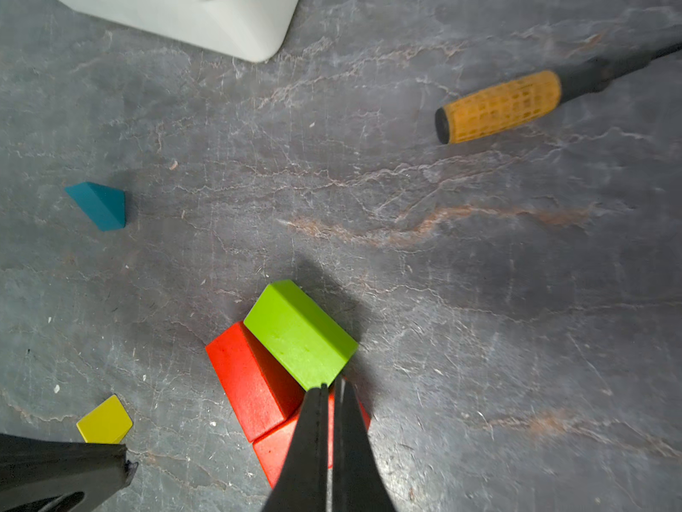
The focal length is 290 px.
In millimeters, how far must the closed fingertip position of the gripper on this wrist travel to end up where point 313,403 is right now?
16

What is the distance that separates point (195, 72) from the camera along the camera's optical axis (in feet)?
0.73

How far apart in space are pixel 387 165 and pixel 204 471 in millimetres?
239

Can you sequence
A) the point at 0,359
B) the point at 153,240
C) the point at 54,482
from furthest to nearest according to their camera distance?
the point at 0,359, the point at 153,240, the point at 54,482

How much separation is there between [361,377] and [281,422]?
5.3cm

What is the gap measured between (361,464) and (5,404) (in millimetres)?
406

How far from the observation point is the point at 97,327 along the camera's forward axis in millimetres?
239

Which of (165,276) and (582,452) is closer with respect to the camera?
(582,452)

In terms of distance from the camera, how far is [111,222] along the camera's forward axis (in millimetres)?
232

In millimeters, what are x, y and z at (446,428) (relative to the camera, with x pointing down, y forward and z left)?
(90, 170, -59)

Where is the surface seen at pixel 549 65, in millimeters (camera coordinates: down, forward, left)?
(-98, 163, -114)

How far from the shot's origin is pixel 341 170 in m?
0.19

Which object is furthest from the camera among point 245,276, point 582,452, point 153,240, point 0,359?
point 0,359

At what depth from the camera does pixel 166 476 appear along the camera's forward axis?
21.5 cm

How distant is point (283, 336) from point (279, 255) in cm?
5.7

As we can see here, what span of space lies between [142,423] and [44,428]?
4.78 inches

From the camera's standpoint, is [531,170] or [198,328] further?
[198,328]

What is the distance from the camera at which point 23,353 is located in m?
0.26

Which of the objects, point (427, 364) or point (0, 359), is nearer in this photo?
point (427, 364)

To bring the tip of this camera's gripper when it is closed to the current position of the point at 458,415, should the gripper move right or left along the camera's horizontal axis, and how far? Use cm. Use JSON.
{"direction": "right", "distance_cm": 7.1}

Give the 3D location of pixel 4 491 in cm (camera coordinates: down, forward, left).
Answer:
(8.9, 11.0, 13.8)

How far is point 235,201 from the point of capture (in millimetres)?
209

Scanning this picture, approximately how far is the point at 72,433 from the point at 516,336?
0.36 m

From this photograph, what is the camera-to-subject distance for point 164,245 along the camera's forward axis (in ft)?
0.73

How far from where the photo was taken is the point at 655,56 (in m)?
0.15

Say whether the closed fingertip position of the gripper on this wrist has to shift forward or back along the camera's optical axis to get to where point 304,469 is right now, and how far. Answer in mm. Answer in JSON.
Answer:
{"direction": "back", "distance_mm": 33}

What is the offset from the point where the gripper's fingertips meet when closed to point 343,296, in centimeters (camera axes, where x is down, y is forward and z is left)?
(-2.4, 9.0, -0.7)
